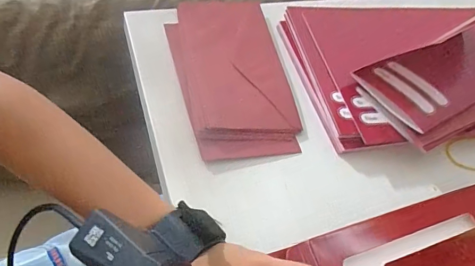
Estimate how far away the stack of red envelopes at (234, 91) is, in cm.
38.7
